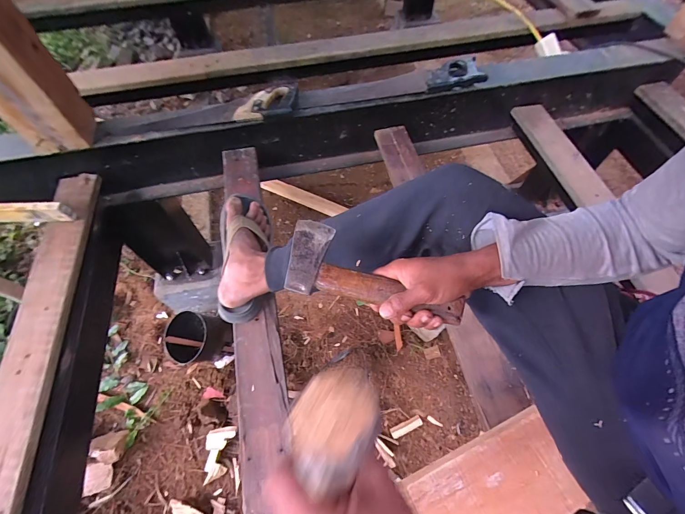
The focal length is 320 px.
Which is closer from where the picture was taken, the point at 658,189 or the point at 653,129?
the point at 658,189

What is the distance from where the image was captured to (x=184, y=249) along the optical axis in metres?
1.355

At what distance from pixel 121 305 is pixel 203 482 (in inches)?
37.89

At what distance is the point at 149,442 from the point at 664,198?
171.9 cm

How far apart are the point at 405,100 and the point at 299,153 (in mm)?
339

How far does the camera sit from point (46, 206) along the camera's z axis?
0.770 metres

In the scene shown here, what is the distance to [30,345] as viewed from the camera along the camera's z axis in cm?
64.6

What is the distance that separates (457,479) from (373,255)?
1.140 ft

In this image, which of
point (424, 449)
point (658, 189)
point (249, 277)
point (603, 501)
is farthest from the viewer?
point (424, 449)

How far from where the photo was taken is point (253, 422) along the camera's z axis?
56.5 cm

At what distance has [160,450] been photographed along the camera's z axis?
1305 millimetres

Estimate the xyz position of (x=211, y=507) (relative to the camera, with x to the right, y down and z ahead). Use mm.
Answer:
(-475, 909, 1154)

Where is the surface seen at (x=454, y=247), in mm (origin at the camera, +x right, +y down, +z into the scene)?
(167, -15, 475)

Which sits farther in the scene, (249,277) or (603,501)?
(249,277)

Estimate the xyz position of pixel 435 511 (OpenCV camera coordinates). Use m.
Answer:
(0.128, 0.350, 0.437)

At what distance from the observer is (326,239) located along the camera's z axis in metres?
0.421

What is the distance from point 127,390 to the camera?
4.636 ft

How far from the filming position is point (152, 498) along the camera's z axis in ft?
3.964

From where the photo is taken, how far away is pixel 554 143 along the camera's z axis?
2.992ft

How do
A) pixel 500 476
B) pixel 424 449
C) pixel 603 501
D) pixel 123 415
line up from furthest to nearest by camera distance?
1. pixel 123 415
2. pixel 424 449
3. pixel 500 476
4. pixel 603 501

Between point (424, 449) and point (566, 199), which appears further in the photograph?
point (566, 199)

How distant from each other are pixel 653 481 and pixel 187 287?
1.406 metres

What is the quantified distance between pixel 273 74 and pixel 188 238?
28.89 inches
